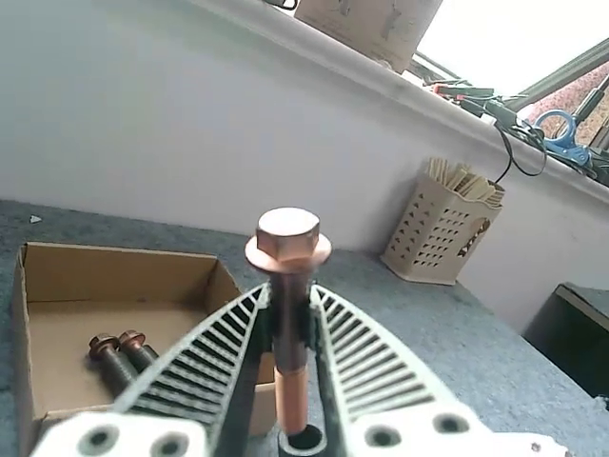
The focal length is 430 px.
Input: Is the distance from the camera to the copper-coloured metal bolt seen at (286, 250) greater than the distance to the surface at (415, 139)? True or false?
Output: False
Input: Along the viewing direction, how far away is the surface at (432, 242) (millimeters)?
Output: 658mm
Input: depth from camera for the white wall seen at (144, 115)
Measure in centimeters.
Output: 43.3cm
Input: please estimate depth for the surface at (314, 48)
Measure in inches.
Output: 17.7in
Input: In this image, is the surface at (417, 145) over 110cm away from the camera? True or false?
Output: False
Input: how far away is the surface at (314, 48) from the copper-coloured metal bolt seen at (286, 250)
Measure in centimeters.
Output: 39.4cm
